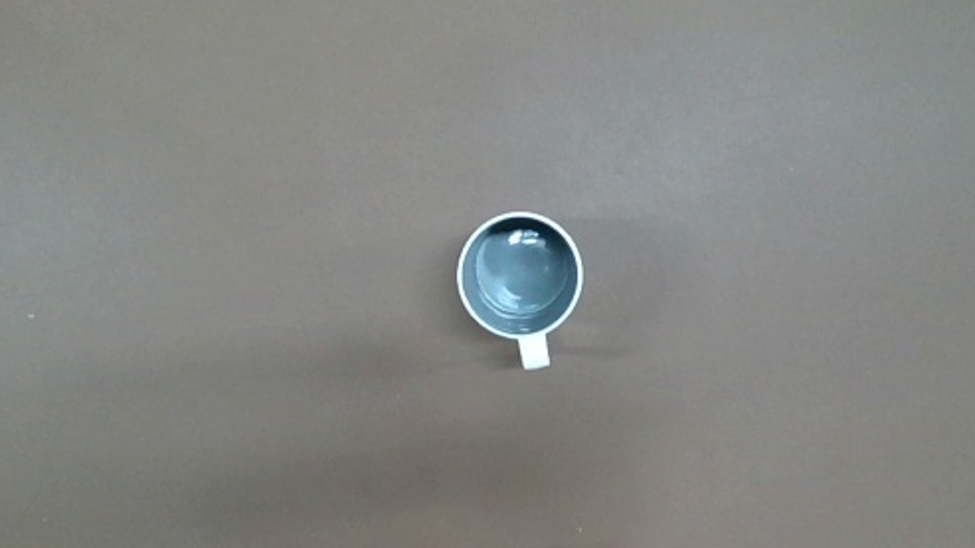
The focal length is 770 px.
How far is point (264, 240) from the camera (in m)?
0.598
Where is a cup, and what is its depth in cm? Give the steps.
Position in the image: (519, 270)
Edge pixels: (475, 232), (565, 318)
Size in the image = √((565 − 475)² + (318 − 232)²) = 124 px
Physical size ≈ 9.3 cm
Depth = focal length × physical size / size in the image = 770 × 9.3 / 124 = 57.8 cm
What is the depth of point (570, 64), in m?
0.567
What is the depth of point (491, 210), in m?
0.590
